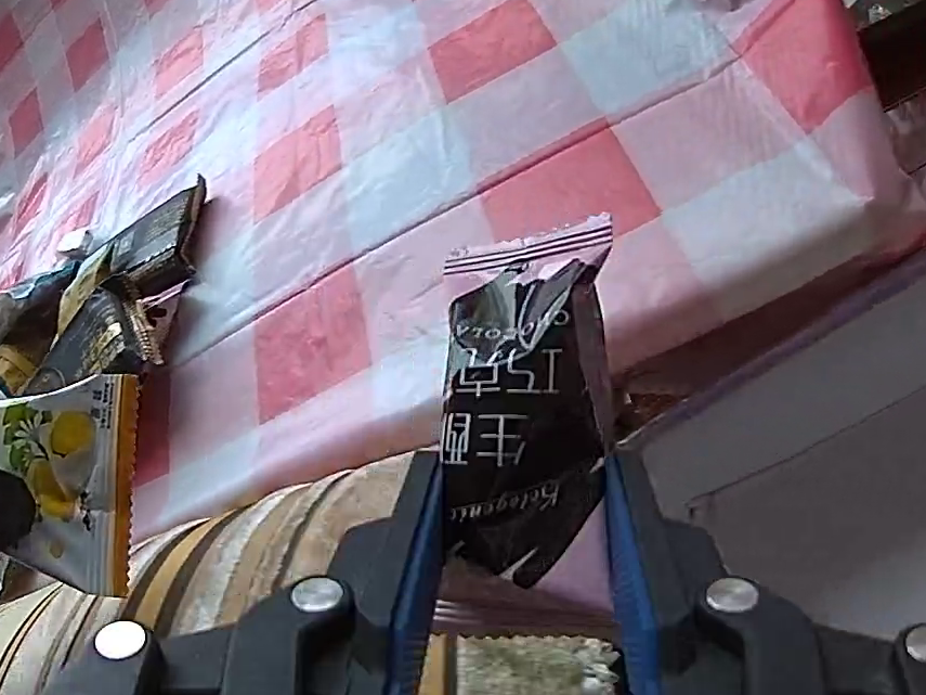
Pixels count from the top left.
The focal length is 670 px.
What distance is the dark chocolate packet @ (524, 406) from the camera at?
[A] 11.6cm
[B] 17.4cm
[A] 11.6cm
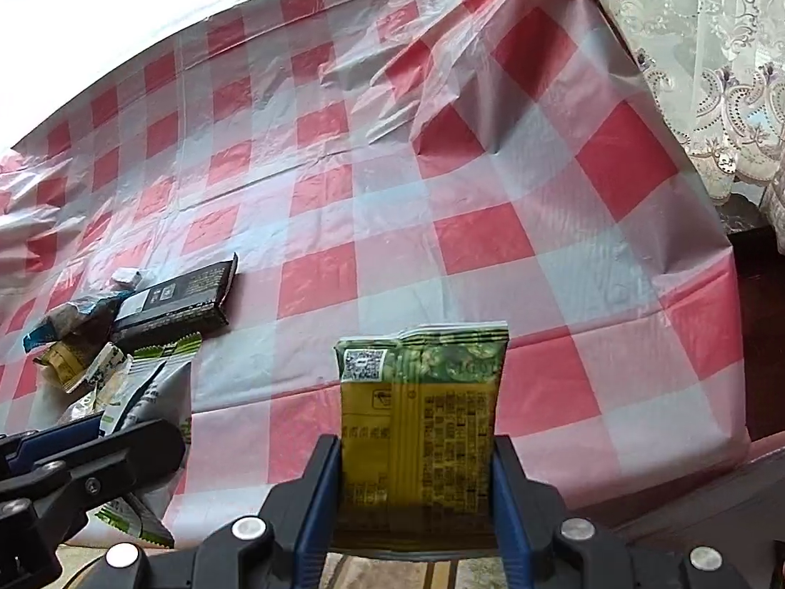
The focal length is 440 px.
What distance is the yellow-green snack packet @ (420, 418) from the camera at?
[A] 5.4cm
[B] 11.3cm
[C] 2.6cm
[B] 11.3cm
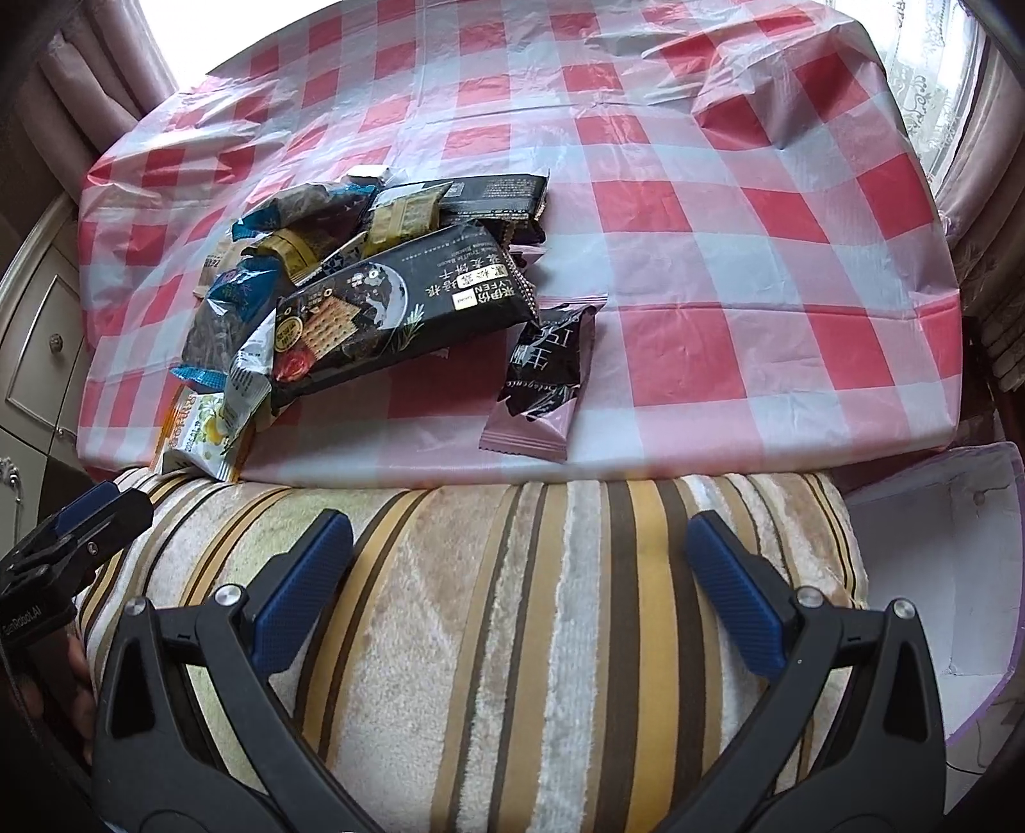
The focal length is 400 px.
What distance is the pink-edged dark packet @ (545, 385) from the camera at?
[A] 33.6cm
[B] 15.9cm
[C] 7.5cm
[B] 15.9cm
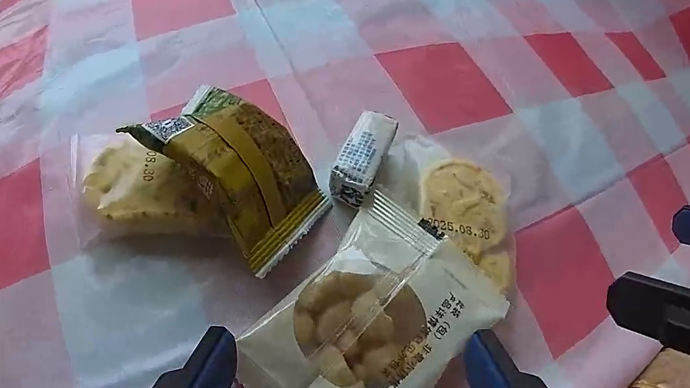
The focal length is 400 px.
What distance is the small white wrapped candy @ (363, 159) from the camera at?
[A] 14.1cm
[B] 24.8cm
[A] 14.1cm
